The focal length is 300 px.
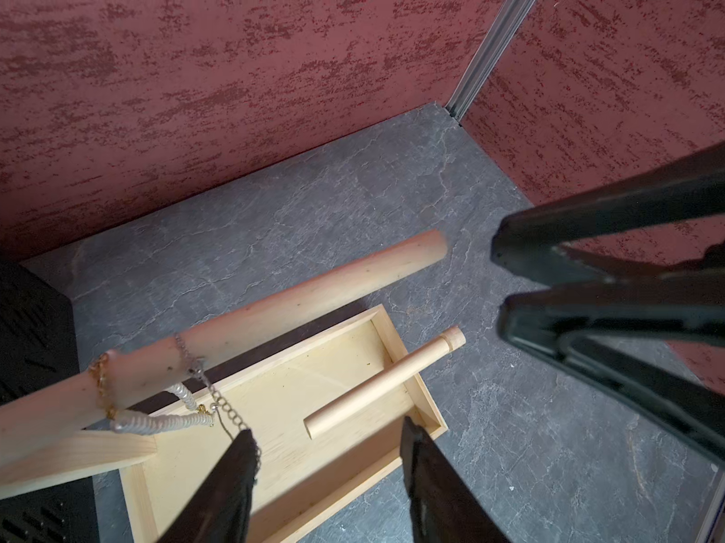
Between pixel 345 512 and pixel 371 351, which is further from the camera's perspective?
pixel 371 351

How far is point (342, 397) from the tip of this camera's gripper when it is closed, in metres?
0.14

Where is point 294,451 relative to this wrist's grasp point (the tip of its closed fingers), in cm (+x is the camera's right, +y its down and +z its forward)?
(-6.4, 13.1, 22.9)

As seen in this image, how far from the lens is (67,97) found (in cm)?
24.3

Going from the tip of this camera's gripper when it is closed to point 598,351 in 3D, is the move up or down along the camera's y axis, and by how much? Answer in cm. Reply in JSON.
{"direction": "up", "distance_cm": 3.1}

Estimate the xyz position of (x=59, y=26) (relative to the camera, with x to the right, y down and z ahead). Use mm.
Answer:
(-230, -175, 207)

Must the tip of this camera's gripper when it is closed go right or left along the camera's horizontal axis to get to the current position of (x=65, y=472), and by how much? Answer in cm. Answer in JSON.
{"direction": "left", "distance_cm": 14.8}

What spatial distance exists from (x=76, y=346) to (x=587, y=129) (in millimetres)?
800

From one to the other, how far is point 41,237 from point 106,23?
0.822ft

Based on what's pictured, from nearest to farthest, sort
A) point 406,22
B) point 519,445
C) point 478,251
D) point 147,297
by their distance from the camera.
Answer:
point 147,297 < point 519,445 < point 406,22 < point 478,251

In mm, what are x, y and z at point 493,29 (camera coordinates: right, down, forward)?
(235, -414, 582)

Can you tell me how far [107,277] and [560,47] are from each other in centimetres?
75.6

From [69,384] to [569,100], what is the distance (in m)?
0.73

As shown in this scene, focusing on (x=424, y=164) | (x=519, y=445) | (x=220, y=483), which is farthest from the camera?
(x=424, y=164)

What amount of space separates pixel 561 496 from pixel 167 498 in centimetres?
44.6

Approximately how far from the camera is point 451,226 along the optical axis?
1.745ft

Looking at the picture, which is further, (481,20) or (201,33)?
(481,20)

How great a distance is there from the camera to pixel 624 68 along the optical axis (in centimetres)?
50.1

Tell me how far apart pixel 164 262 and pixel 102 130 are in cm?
14.8

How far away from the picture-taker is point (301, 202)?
0.46 metres

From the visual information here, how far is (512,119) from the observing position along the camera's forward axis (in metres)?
0.65

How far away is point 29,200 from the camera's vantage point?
11.25 inches

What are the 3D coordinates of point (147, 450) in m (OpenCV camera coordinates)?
(-0.199, 0.155, 0.263)

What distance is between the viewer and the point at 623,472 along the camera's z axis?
43.9 centimetres

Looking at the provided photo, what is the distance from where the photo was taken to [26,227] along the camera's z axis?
0.30 metres

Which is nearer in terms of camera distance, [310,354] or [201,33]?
[201,33]

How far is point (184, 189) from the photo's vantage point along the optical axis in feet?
1.35
